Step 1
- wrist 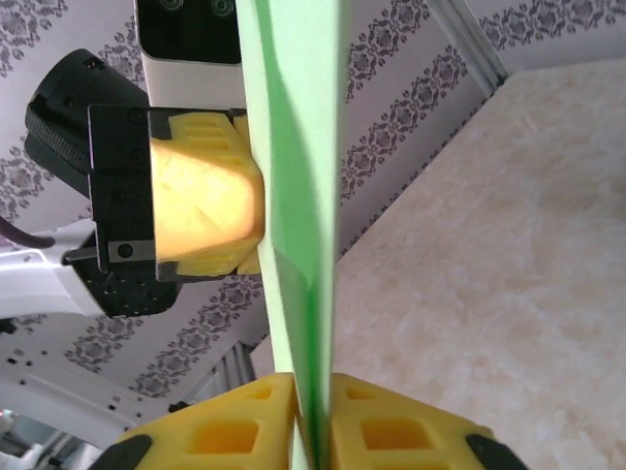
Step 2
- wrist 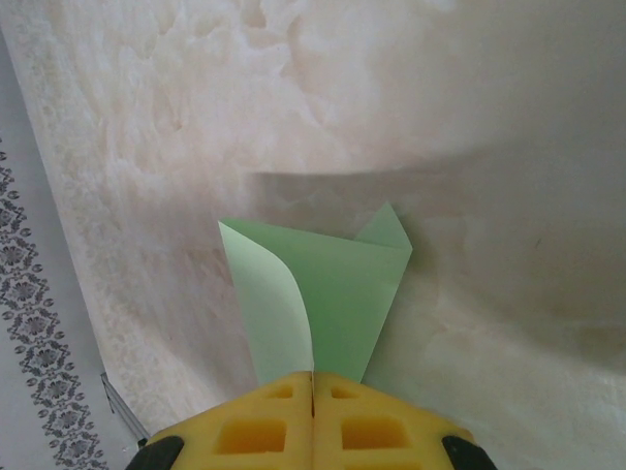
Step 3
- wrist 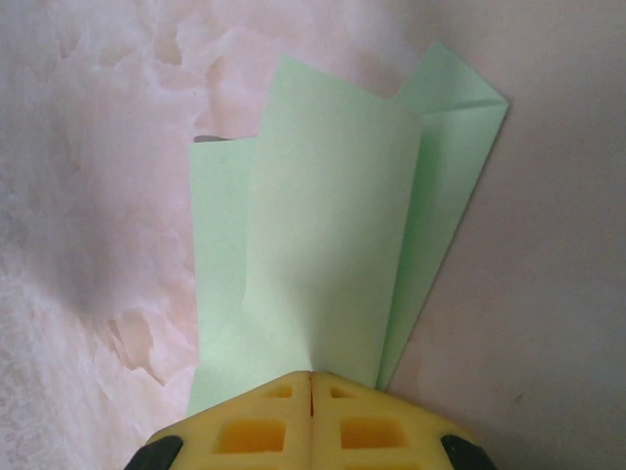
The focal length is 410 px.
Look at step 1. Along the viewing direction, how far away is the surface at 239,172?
Roughly 9.6 centimetres.

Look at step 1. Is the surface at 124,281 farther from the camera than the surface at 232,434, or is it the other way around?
The surface at 124,281 is more distant.

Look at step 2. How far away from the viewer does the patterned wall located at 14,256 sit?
Looks like 61.4 centimetres.

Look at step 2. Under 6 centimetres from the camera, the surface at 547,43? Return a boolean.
False

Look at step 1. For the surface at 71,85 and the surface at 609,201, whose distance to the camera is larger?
It's the surface at 609,201.

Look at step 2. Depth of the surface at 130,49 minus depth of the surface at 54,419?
Looks like -43.6 centimetres.

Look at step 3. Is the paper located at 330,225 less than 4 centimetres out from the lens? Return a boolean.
False

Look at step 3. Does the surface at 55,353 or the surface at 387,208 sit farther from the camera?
Farther: the surface at 55,353

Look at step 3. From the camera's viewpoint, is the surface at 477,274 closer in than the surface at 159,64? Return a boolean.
True

